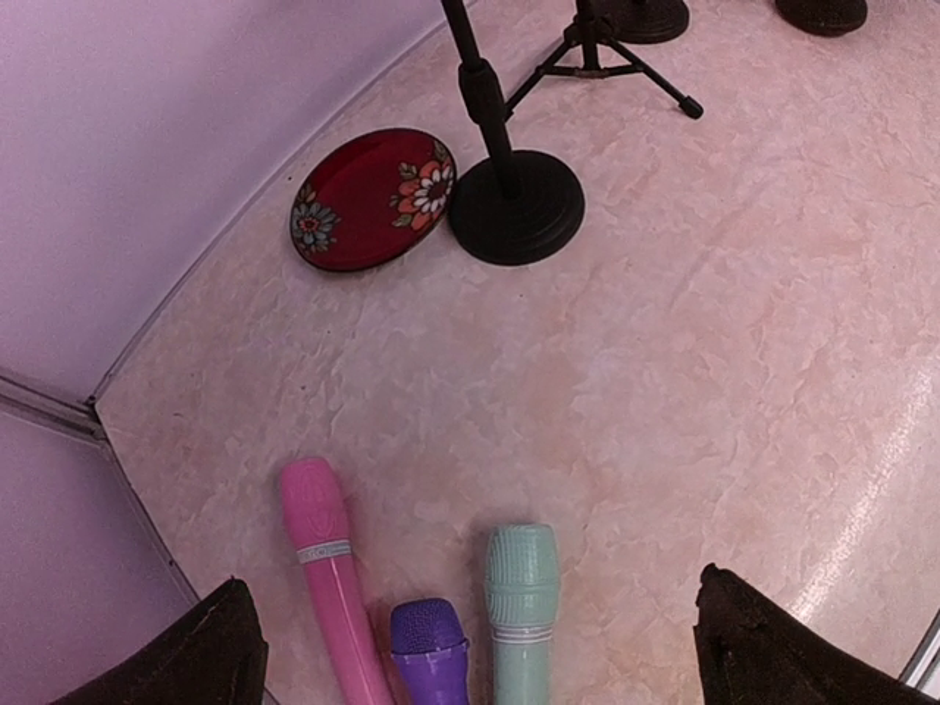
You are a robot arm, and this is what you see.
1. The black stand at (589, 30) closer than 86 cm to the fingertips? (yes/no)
Yes.
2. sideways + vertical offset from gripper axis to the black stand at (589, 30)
10.3 cm to the right, 17.0 cm up.
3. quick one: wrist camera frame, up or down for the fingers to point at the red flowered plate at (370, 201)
Up.
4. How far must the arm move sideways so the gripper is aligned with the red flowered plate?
8.9 cm to the left.
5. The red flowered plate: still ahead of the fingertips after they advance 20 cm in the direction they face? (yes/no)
Yes.
